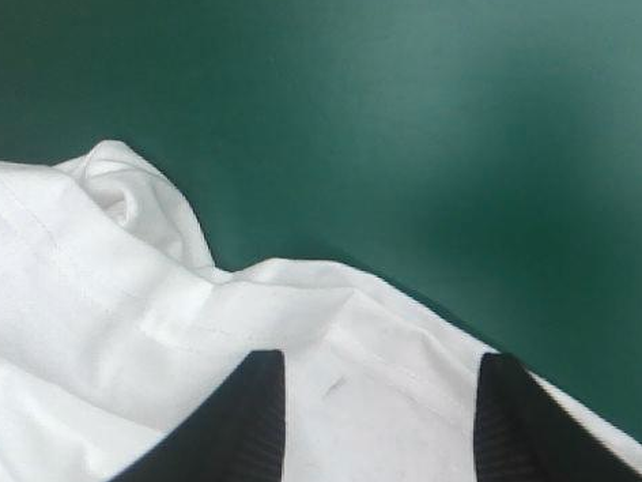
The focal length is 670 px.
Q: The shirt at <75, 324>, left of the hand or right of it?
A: My answer: left.
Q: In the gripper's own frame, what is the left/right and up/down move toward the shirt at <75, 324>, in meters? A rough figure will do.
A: Move 0.10 m left and 0.03 m down.
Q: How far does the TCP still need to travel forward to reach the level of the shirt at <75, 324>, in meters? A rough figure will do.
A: 0.09 m more.
